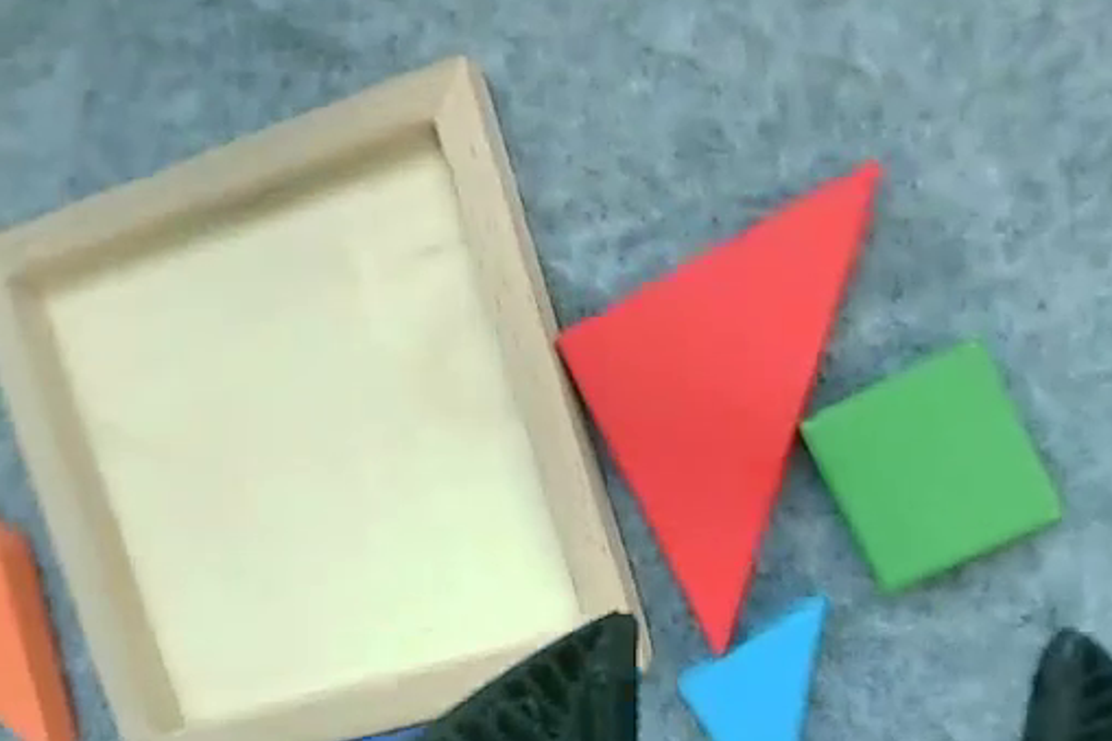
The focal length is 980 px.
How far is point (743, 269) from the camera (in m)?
0.179
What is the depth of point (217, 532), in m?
0.217
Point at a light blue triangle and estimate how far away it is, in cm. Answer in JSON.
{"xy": [763, 698], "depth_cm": 18.8}
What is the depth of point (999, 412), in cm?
17.2
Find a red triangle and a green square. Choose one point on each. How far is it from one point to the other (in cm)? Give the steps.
Red triangle: at (722, 392), depth ≈ 18.2 cm
Green square: at (931, 466), depth ≈ 17.6 cm
Difference in the image plane ≈ 4.0 cm
Depth difference = 18.2 - 17.6 = 0.6 cm
Straight-line distance = √(difference in the image plane² + depth difference²) = √(4.0² + 0.6²) = 4.0 cm
